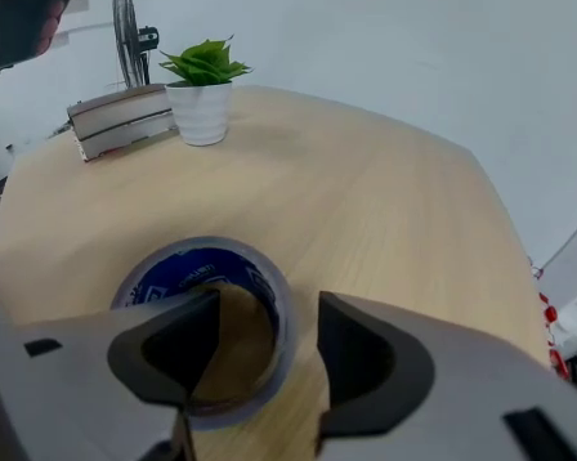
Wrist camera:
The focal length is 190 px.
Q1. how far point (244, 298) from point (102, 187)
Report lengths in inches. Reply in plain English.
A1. The distance from point (244, 298) to point (102, 187) is 9 in.

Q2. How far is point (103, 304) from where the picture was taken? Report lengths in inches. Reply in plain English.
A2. The estimated depth of point (103, 304) from the camera is 4 in.

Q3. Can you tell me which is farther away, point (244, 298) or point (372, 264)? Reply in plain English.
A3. For point (244, 298) versus point (372, 264), the deeper object is point (372, 264).

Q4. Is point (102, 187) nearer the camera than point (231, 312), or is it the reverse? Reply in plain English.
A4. The nearer to the camera, of point (102, 187) and point (231, 312), is point (231, 312).

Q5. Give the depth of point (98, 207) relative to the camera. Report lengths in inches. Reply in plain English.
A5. The picture puts point (98, 207) at a depth of 7 in.

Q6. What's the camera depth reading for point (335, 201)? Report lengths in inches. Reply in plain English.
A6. The range from the camera to point (335, 201) is 9 in.

